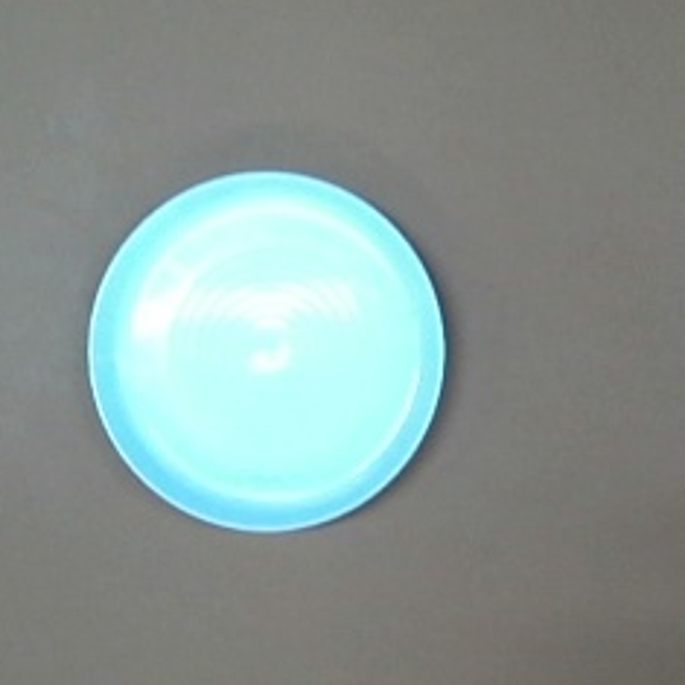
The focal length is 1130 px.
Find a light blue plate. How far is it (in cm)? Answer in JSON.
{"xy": [266, 330], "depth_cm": 59.6}
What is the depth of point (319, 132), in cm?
59.9
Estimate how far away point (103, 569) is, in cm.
60.9
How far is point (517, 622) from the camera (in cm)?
60.5
